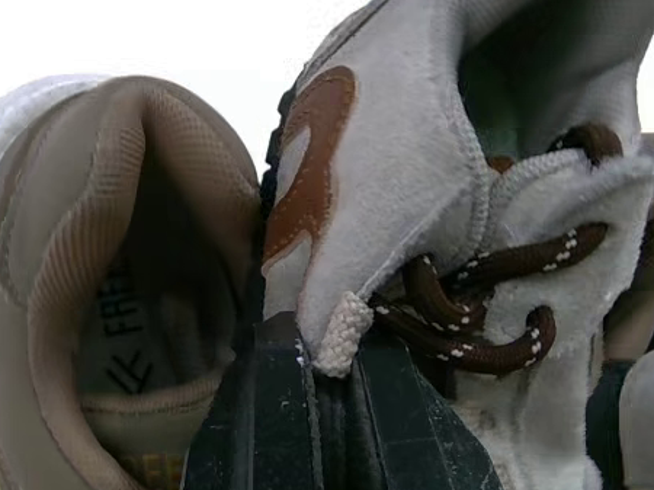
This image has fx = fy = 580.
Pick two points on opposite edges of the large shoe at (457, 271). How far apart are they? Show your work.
True size ≈ 5.6 cm
Edge pixels: (265, 251), (622, 289)
Size in the image = √((622 - 265)² + (289 - 251)²) = 359 px
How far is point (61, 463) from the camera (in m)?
0.103
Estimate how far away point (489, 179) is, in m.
0.078
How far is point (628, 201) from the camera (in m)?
0.079
